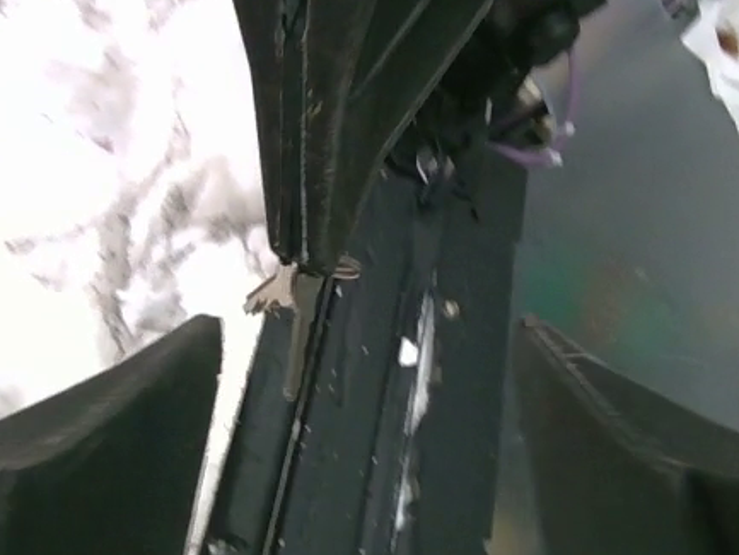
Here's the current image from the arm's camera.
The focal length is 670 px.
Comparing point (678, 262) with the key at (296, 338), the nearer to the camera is the key at (296, 338).
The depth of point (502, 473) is 40cm.
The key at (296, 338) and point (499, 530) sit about 16cm from each other.
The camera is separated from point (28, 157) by 33cm.
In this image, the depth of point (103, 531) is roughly 9cm.
